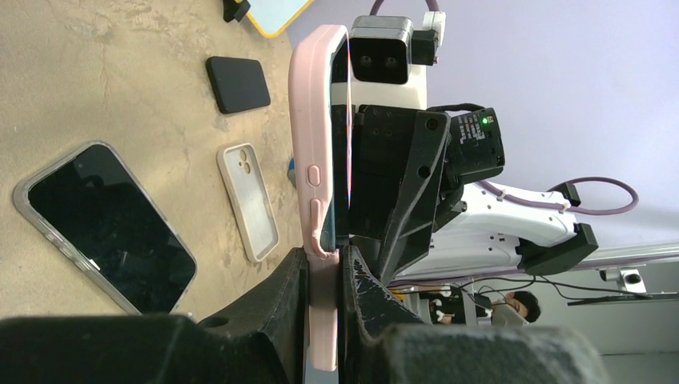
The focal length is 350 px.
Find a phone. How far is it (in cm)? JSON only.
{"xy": [83, 200], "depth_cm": 23.9}
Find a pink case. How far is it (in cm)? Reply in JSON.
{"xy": [315, 52], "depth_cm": 10.6}
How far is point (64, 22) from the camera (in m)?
0.256
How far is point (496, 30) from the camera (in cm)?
66.1
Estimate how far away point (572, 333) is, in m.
0.032
